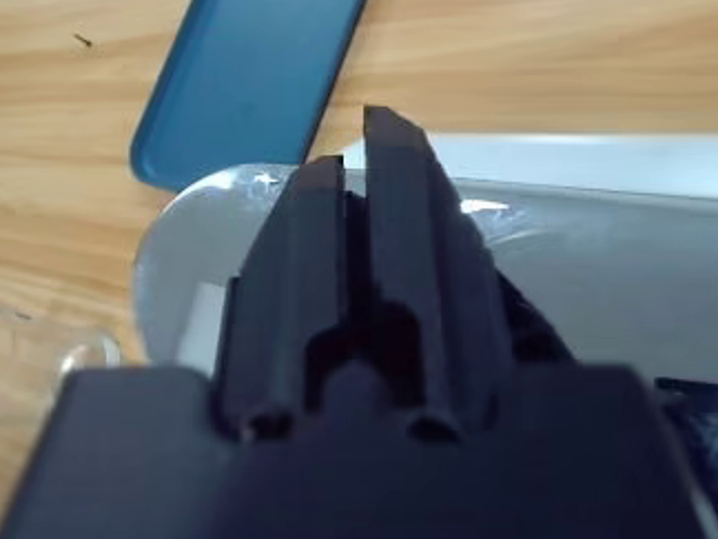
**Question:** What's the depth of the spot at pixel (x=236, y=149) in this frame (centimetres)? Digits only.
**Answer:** 45.8

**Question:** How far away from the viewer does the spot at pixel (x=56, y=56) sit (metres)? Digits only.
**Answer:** 0.614

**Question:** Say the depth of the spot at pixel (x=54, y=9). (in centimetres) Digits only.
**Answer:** 64.1

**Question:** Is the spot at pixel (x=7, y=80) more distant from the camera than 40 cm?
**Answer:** yep

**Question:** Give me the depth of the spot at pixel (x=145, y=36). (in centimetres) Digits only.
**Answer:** 55.3

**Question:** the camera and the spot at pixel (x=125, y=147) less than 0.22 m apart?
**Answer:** nope

